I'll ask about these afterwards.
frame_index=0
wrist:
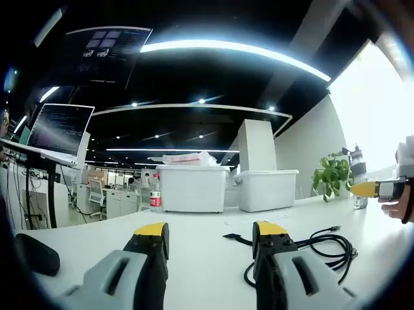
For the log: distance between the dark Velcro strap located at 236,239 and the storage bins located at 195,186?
Approximately 46.8cm.

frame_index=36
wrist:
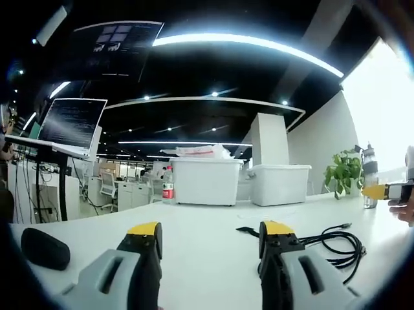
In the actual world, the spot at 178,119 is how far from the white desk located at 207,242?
403.2cm or so.

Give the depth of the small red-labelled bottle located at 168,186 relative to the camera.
71.9cm or so.

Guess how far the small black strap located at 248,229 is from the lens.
30.7cm.

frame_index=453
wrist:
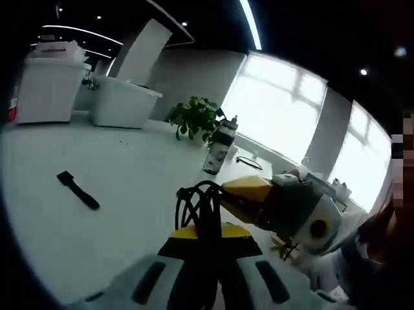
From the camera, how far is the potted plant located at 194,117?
The camera is 83.5cm from the potted plant located at 194,117.

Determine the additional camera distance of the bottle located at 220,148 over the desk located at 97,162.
I'd say 23.5cm.

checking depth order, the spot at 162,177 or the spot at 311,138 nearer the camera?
The spot at 162,177, it seems.

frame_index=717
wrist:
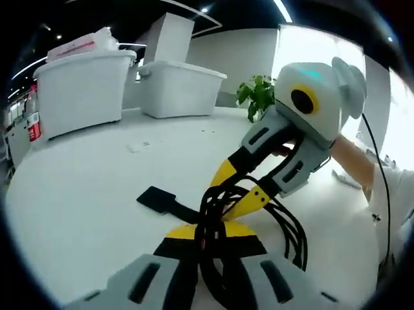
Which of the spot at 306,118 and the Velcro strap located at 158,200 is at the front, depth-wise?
The spot at 306,118, it seems.

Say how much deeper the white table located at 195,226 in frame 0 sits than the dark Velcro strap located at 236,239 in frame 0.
14.6cm, approximately.

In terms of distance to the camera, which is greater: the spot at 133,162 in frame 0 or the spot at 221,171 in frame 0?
The spot at 133,162 in frame 0 is farther.

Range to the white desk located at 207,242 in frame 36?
Roughly 24.1cm from the viewpoint.

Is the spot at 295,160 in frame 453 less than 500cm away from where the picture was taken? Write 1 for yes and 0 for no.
1

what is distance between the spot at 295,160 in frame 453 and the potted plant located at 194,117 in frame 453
That's roughly 197.4cm.

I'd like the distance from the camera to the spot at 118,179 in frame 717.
The camera is 17.0cm from the spot at 118,179 in frame 717.

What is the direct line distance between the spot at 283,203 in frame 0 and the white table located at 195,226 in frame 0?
About 56.8cm apart.

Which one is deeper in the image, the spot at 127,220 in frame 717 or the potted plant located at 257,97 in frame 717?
Probably the potted plant located at 257,97 in frame 717.

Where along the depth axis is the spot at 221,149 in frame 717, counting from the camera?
32.6cm from the camera.

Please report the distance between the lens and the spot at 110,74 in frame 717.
Maybe 29.1cm.

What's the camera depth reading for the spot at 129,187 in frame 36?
238.8cm or so.

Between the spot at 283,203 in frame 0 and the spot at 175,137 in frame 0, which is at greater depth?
the spot at 175,137 in frame 0

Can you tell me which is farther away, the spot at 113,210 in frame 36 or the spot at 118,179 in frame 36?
I'd go with the spot at 118,179 in frame 36.

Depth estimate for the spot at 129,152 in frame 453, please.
The camera is 40.5cm from the spot at 129,152 in frame 453.

